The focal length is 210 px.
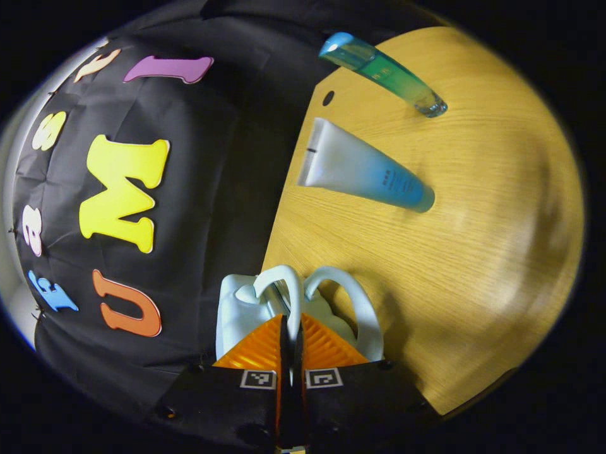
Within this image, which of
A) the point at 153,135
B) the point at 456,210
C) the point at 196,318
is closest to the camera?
the point at 456,210

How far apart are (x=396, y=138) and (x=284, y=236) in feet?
1.11

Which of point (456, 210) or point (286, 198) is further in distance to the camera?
point (286, 198)

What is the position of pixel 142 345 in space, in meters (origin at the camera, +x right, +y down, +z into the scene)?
(-0.609, 0.518, 0.455)

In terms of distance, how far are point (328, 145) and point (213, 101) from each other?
0.53 metres

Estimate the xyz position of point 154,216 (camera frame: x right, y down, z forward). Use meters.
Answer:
(-0.389, -0.034, 0.429)

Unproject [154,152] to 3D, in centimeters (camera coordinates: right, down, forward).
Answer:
(-38.4, -22.8, 39.1)

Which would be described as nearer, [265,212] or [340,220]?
[340,220]

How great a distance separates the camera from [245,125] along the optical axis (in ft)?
1.54

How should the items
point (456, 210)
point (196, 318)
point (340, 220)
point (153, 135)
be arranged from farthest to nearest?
point (196, 318), point (153, 135), point (340, 220), point (456, 210)

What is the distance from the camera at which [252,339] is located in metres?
0.10

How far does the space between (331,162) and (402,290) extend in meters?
0.15

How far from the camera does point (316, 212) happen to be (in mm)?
362

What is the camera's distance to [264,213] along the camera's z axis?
0.55 metres

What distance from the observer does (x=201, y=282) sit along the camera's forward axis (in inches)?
20.20

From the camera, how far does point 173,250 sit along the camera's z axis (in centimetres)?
46.6

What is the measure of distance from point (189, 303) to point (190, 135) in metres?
0.55

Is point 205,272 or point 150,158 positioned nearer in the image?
point 150,158

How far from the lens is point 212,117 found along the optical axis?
1.402 ft

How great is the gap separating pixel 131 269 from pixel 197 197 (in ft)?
1.08

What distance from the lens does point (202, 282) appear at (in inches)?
20.26

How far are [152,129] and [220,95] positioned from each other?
21.7 cm

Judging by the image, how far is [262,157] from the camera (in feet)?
1.67
